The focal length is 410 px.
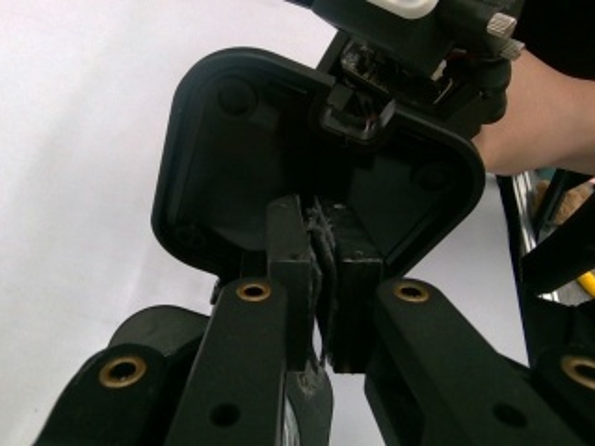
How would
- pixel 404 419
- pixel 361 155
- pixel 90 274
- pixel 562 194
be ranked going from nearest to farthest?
1. pixel 404 419
2. pixel 361 155
3. pixel 90 274
4. pixel 562 194

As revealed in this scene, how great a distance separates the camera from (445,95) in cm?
15.1

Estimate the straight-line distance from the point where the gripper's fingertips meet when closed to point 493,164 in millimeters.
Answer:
117

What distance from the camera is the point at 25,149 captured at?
0.219 metres

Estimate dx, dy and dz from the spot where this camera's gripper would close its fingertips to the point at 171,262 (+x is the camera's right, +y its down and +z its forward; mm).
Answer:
(-70, 15, 105)

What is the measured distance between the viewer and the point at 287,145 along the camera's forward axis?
96 millimetres

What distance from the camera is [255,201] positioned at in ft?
0.310

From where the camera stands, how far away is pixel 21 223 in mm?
200

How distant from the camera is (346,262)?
77 mm

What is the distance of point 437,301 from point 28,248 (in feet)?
0.669

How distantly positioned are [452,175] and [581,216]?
0.414 metres

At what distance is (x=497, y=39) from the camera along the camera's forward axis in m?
0.113

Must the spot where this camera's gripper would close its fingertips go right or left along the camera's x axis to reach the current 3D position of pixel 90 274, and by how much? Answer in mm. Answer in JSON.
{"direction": "left", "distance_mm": 108}

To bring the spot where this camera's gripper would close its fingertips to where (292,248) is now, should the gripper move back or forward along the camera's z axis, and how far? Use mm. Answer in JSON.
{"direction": "back", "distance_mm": 33}

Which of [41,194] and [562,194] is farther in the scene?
[562,194]

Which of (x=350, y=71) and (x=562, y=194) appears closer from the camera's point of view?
(x=350, y=71)

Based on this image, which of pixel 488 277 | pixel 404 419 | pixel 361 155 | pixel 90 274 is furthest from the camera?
pixel 488 277

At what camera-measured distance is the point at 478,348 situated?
0.200 feet

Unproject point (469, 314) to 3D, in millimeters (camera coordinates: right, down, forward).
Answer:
(111, 60, 271)

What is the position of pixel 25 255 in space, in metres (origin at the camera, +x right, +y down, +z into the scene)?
(-0.138, 0.017, 0.194)

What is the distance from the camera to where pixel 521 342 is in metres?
0.275

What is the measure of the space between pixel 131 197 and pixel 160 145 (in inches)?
1.67

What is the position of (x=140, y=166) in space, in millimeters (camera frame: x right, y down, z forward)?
(-96, -35, 240)

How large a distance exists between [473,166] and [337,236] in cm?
3.8

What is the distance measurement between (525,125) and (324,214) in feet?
0.449

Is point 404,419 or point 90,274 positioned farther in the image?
point 90,274

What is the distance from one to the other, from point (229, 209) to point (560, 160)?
0.611ft
